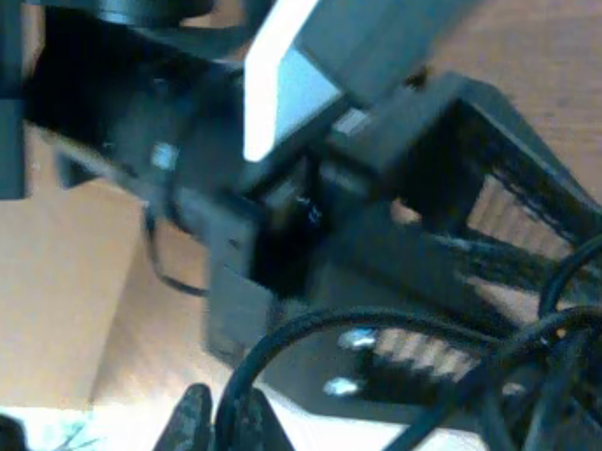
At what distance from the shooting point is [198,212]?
0.156 metres

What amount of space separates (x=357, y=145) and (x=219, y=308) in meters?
0.055

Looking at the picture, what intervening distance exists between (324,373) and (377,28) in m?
0.081

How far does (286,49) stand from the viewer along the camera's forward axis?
125mm

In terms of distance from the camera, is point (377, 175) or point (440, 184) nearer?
point (377, 175)

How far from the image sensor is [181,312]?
823 millimetres

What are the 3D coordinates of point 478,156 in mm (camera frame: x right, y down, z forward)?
(52, -21, 175)

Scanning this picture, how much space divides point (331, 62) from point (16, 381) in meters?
0.996

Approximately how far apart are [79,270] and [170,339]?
250 mm

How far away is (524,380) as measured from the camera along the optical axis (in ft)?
0.424

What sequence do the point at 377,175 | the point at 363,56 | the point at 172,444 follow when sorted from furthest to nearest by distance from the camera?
the point at 377,175 → the point at 363,56 → the point at 172,444

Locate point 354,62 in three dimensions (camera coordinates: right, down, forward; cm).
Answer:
(1.1, -3.5, 12.1)

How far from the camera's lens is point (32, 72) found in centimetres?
18.7

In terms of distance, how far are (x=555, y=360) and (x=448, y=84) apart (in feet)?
0.285

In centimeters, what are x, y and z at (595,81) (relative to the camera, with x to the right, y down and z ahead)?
(21.3, -10.6, 43.7)

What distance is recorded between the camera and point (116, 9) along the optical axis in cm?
16.0

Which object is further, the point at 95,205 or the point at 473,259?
the point at 95,205

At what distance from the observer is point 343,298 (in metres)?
0.128

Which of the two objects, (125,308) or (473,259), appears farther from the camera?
(125,308)

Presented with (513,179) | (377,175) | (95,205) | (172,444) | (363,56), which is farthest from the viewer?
(95,205)

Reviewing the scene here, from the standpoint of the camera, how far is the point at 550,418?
123mm

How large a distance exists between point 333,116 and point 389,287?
0.043 metres

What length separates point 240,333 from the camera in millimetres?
148
